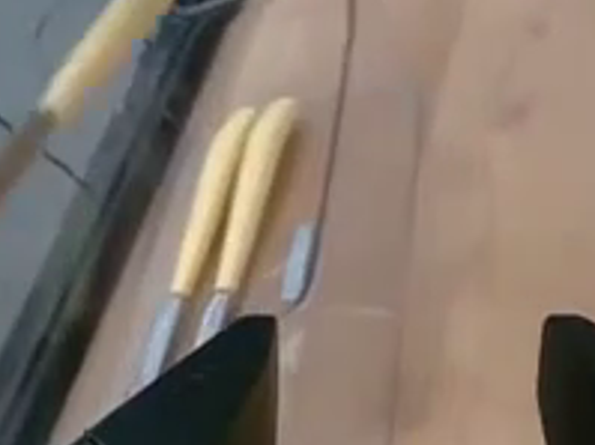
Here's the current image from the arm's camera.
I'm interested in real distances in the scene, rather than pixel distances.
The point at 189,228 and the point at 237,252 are 3.9cm apart.
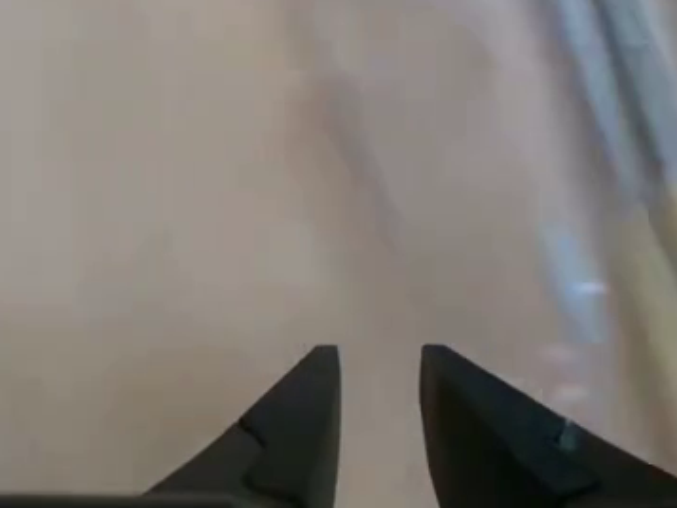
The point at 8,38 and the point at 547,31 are 17.2cm apart.
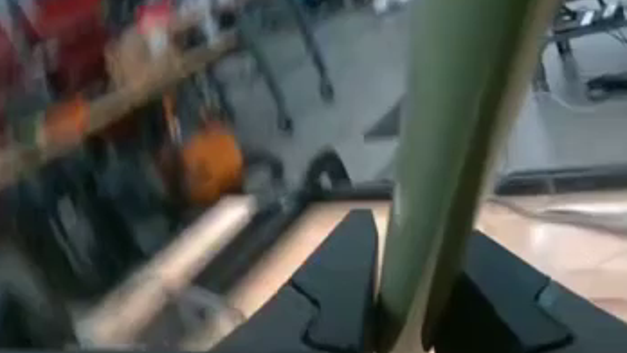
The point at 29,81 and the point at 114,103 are 119.5cm apart.
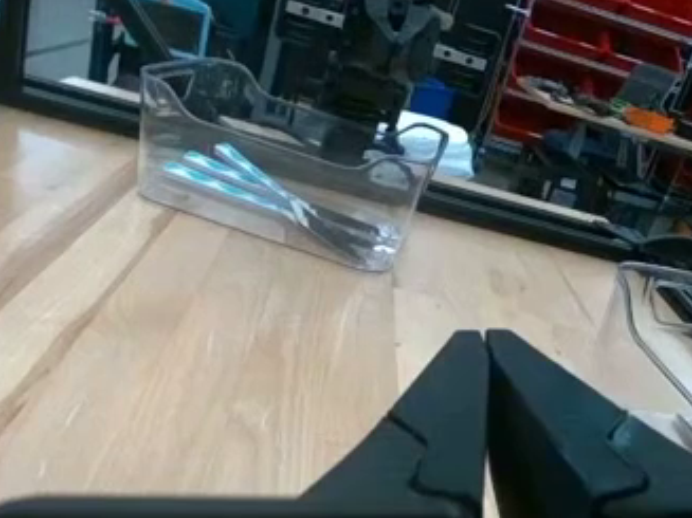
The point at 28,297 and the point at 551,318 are 39.9cm apart.
